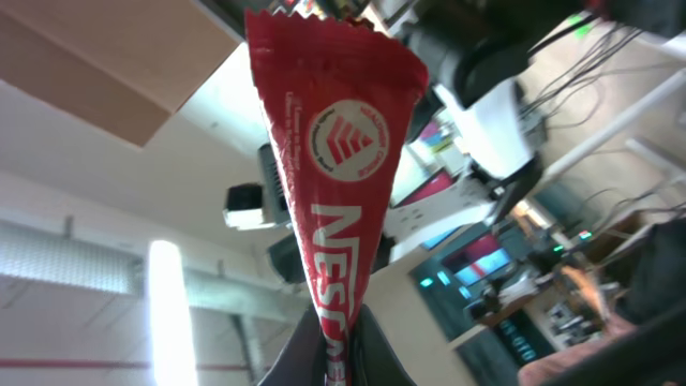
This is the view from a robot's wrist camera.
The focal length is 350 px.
Q1. Find the depth of point column 481, row 169.
a) 0.52 meters b) 0.16 meters c) 0.29 meters d) 0.09 meters
A1. a)

Q2. What's the distance from my viewpoint to point column 585, row 176?
a) 2.12 meters b) 4.32 meters
A2. a)

Q3. Along the viewing direction, how far away is point column 590, row 312?
a) 1.51 meters b) 0.93 meters
A3. a)

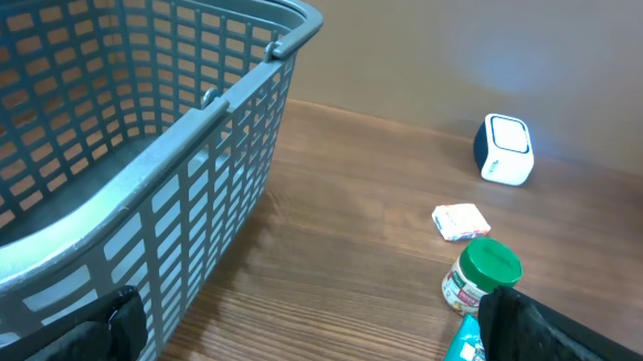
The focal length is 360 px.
Q4. Find the depth of the scanner at column 506, row 149.
a) 0.67 meters b) 1.06 meters
A4. a)

Q5. What's the distance from my viewpoint to point column 197, row 266?
a) 0.49 meters b) 0.72 meters c) 0.33 meters d) 0.23 meters
A5. c)

Q6. Along the viewing direction, how far away is point column 370, row 191?
a) 0.27 meters b) 0.40 meters c) 0.61 meters d) 0.17 meters
A6. c)

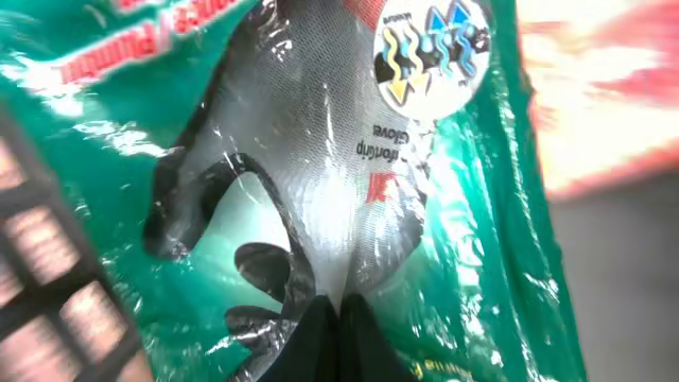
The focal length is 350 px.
Q7. Find the depth of point column 348, row 346.
a) 0.15 meters b) 0.32 meters c) 0.07 meters
A7. c)

Q8. What's the distance from my viewpoint to point column 647, row 314?
a) 0.10 meters b) 0.16 meters
A8. b)

Q9. Along the viewing direction, how far away is point column 371, row 332?
a) 0.01 meters b) 0.03 meters c) 0.02 meters d) 0.07 meters
A9. d)

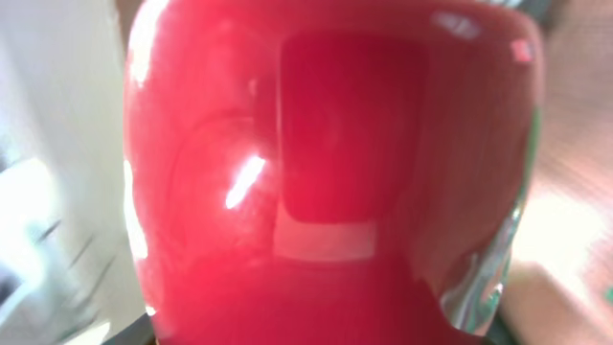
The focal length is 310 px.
Q10. Find the depth of point column 20, row 171.
a) 1.13 meters b) 0.39 meters c) 1.90 meters d) 0.67 meters
A10. c)

Q11. What's the distance from my viewpoint to point column 510, row 317?
a) 0.40 meters b) 0.24 meters
A11. a)

Q12. Along the viewing direction, how far away is point column 23, row 149?
a) 4.07 meters b) 1.92 meters
A12. b)

